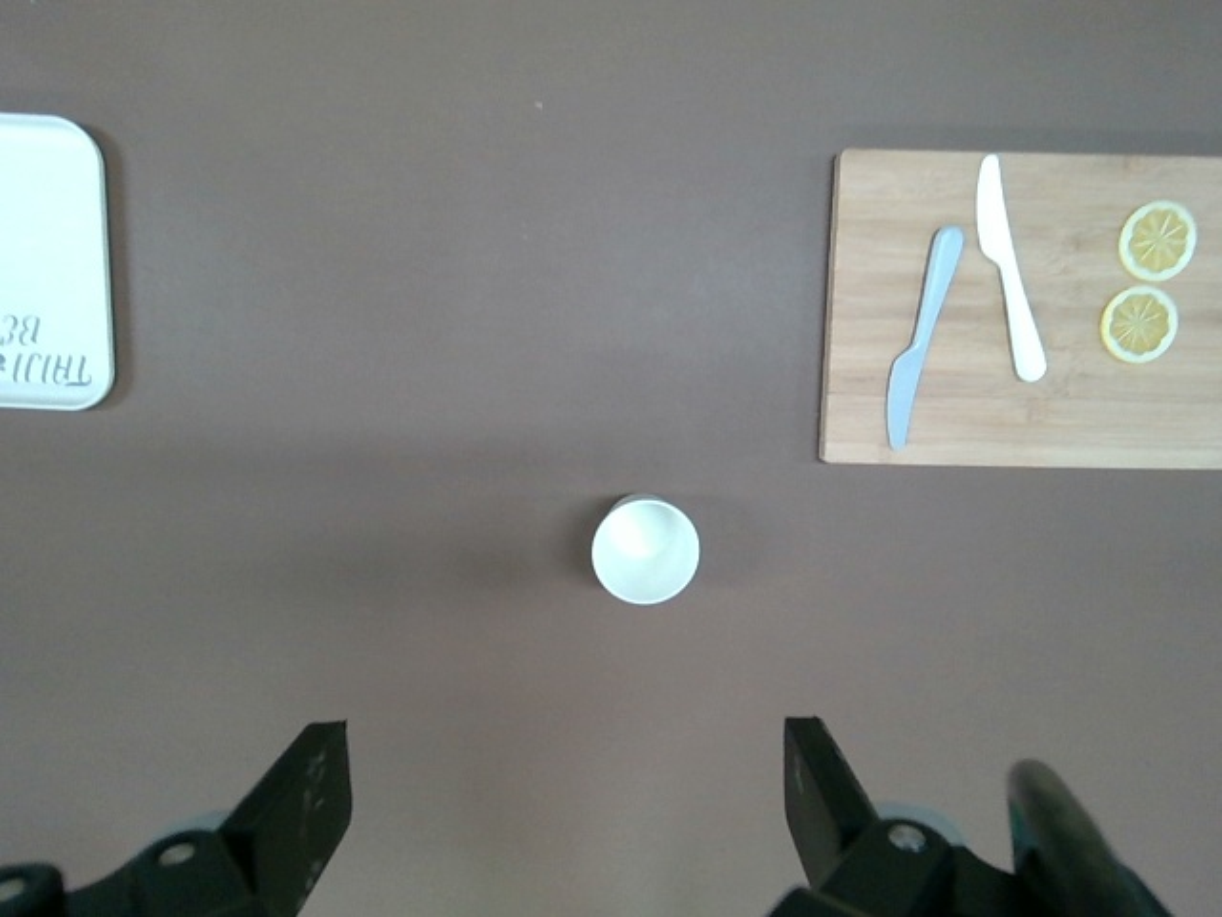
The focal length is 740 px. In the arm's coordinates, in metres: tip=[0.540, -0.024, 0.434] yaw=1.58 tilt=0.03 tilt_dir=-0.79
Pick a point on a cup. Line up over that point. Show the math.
Cup: at (648, 547)
Where the gripper would land: (607, 462)
Offset right in the picture ≈ 0.031 m
Offset up in the picture ≈ -0.053 m
Picture right, in the arm's axes = (cos(yaw), sin(yaw)) = (cos(1.58), sin(1.58)) = (-0.009, 1.000)
Picture up, in the arm's axes = (-sin(yaw), cos(yaw)) = (-1.000, -0.009)
Move = offset right · picture right + offset up · picture up = 0.031 · (-0.009, 1.000) + (-0.053) · (-1.000, -0.009) = (0.053, 0.031) m
New position = tip + move = (0.540, -0.024) + (0.053, 0.031) = (0.593, 0.007) m
Length of the move = √(0.053² + 0.031²) = 0.061 m
Lined up already (within 0.02 m)? 0.061 ≥ 0.02, so no
